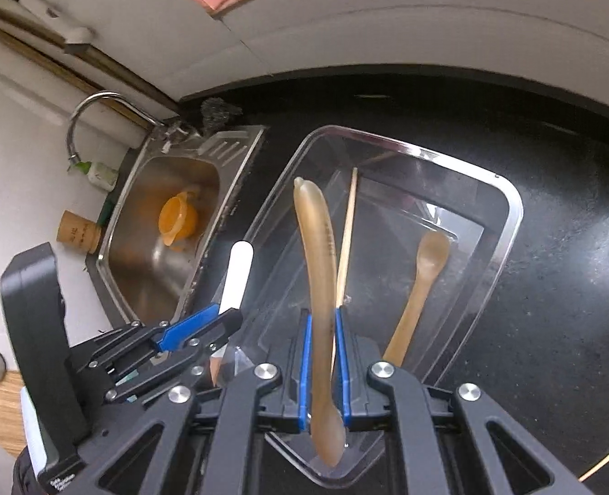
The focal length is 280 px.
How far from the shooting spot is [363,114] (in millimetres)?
299

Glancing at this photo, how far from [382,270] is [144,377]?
0.199m

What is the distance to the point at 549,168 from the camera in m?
0.175

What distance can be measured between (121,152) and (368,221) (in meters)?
0.868

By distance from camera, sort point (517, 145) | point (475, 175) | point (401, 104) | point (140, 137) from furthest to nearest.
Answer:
point (140, 137)
point (401, 104)
point (517, 145)
point (475, 175)

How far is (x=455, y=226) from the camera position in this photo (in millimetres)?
212

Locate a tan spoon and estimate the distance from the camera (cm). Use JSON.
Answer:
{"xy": [318, 260], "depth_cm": 11.7}

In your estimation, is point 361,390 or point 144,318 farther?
point 144,318

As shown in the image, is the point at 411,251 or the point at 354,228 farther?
the point at 354,228

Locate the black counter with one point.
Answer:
[595,269]

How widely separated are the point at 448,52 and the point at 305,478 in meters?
0.445

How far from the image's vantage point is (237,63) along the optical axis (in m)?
0.353

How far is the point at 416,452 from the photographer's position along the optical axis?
0.044 meters

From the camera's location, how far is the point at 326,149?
0.880 ft

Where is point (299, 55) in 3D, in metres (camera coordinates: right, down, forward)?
(-0.011, -0.245, 0.297)

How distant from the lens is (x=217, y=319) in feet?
0.589

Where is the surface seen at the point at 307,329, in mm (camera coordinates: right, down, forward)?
(1, 31, 103)

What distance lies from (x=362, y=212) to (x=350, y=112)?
14.0 centimetres

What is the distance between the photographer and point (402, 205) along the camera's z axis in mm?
242
